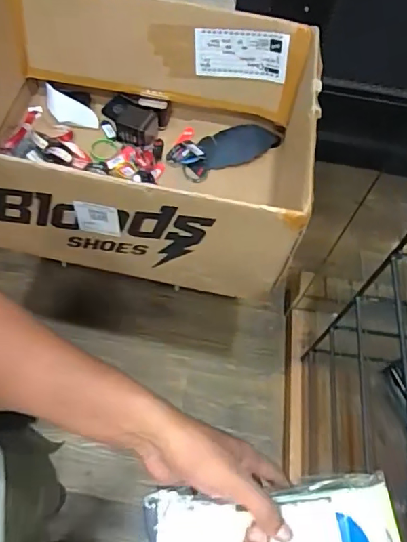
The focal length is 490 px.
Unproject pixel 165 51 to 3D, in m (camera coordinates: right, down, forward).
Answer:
(-0.089, -0.507, 1.058)

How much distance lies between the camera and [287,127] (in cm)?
115.1

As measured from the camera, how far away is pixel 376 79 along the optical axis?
1.36 metres

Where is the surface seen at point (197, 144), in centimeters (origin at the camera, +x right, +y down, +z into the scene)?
(-1.5, -30.8, 114.5)

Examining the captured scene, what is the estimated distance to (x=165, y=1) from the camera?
983 millimetres

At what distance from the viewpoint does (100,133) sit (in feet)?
3.89

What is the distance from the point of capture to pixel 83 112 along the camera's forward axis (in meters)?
1.17

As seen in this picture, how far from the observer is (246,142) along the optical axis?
119.3 cm

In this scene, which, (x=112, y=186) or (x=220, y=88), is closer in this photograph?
(x=112, y=186)

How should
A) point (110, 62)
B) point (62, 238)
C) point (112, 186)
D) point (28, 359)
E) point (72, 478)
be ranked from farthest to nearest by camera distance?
point (72, 478) > point (110, 62) > point (62, 238) > point (112, 186) > point (28, 359)

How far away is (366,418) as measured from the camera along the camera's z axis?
1.16 m

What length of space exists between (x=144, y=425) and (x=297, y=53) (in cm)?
85.3

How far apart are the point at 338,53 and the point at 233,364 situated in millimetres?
913

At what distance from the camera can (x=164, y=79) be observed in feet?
3.67

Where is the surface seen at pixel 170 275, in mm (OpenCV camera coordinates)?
(-68, 1, 1008)

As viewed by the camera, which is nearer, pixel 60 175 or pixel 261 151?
pixel 60 175

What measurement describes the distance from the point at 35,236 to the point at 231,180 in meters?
0.47

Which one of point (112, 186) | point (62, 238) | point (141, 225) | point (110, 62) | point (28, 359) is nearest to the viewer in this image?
point (28, 359)

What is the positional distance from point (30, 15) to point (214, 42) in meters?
0.42

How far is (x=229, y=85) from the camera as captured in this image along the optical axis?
3.636 ft

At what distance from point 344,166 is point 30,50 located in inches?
43.89

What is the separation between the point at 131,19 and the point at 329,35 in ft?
1.82

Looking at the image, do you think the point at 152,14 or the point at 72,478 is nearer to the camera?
the point at 152,14
